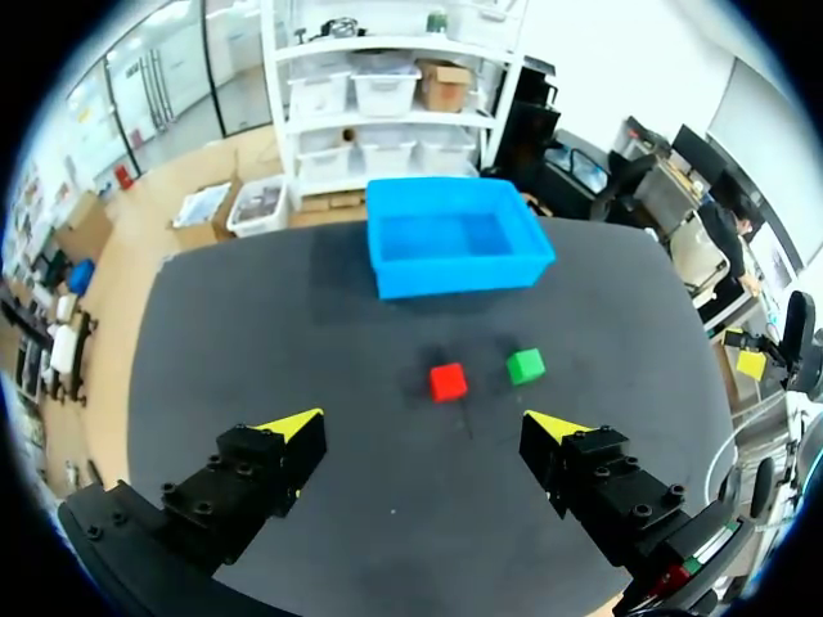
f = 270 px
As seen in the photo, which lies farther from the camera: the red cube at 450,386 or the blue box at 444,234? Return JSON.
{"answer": "blue box"}
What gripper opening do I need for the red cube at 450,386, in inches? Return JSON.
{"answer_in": 1.4}
